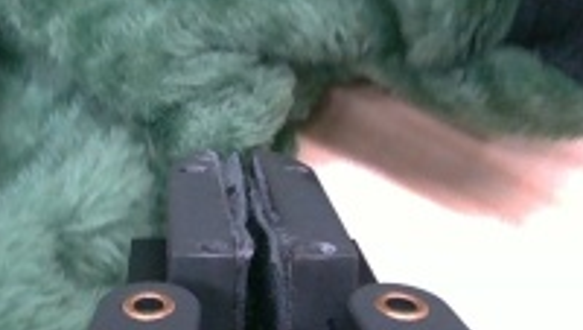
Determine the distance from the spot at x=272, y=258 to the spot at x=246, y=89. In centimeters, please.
About 5.6 cm

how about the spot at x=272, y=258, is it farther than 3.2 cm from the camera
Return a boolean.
True

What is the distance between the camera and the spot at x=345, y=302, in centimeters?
About 7.4 cm

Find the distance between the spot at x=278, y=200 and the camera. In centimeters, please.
About 8.9 cm

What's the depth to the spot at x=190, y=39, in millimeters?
About 126 mm

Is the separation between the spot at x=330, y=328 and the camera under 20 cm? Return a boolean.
True

